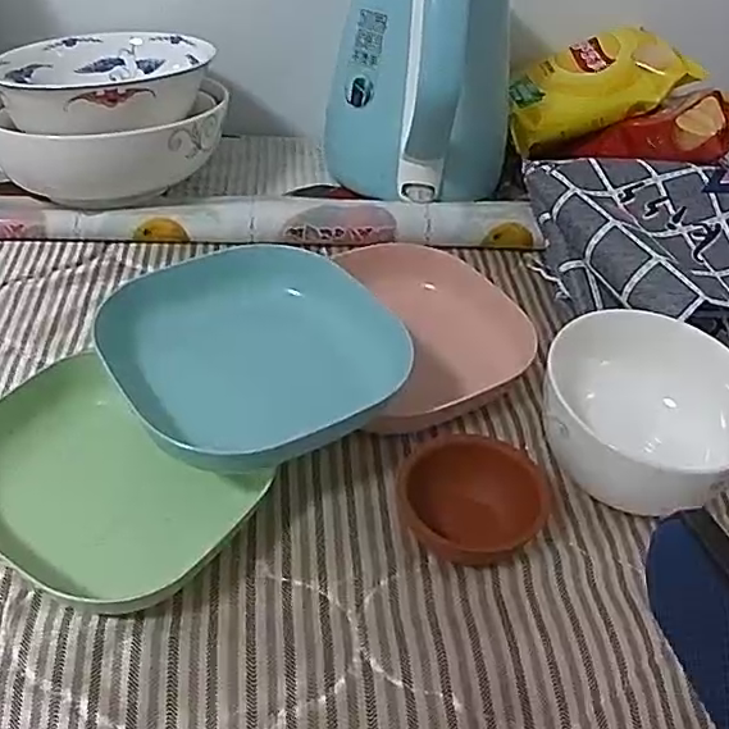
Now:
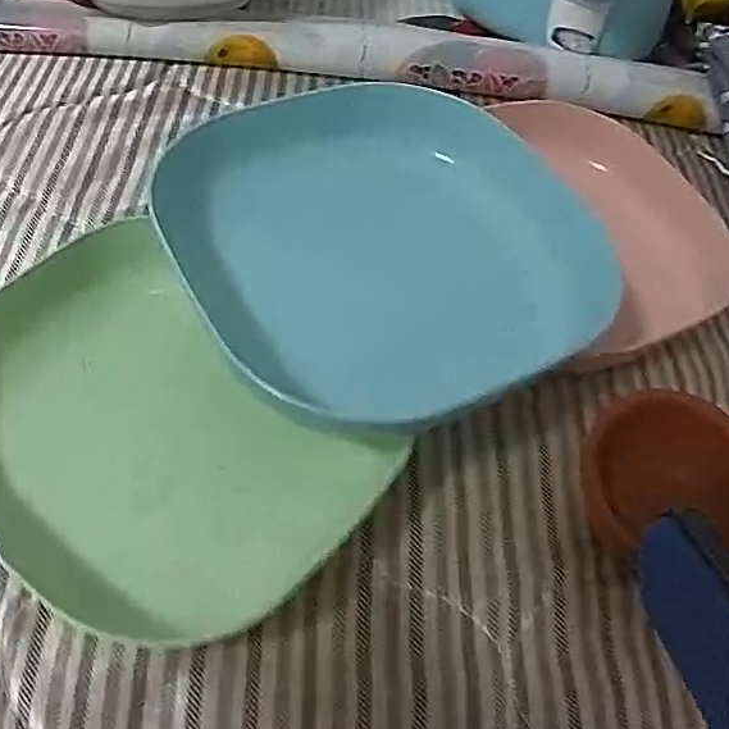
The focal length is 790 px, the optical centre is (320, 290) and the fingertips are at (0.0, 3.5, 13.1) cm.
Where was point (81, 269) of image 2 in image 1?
[50, 389]
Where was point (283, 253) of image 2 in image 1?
[186, 364]
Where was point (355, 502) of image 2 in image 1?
[236, 518]
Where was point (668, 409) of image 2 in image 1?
[468, 449]
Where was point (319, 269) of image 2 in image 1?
[210, 374]
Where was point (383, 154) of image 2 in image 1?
[252, 293]
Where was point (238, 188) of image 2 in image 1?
[154, 324]
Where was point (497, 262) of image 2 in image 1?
[332, 358]
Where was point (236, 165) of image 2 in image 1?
[152, 309]
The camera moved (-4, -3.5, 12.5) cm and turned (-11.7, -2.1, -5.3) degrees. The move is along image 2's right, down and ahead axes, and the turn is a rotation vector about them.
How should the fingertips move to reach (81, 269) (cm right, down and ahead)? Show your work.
In image 1: (50, 389)
Lens distortion: too large to triangulate
Estimated depth: about 27.6 cm
Right of the camera: about -8.6 cm
Down from the camera: about -0.8 cm
From the fingertips = (right, down, depth) - fingertips = (-8.6, -0.8, 27.6) - (0.0, 3.5, 13.1) = (-8.6, -4.3, 14.5) cm
Between the fingers? no
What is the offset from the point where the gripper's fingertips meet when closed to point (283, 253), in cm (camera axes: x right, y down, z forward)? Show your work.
In image 1: (186, 364)
Lens distortion: small
Without the rotation = (186, 364) rotated by (11.7, 2.1, 5.3) degrees = (217, 191)
Shift in x = 217 - 283 = -66 px
Pixels from centre = 217 - 320 = -103 px
Depth = (focal length * move right - pixels from centre * move ahead) / shift = (790 * (-4) - (-103) * 12.5) / (-66) = (-3160 - (-1287.5)) / (-66) = -1872.5 / (-66) = 28.4 cm
Right of the camera = (x - centre x) * depth / focal length = (283 - 320) * 28.4 / 790 = -1.3 cm
Down from the camera = (y - centre y) * depth / focal length = (253 - 290) * 28.4 / 790 = -1.3 cm
From the fingertips = (right, down, depth) - fingertips = (-1.3, -1.3, 28.4) - (0.0, 3.5, 13.1) = (-1.3, -4.8, 15.3) cm
Between the fingers? no
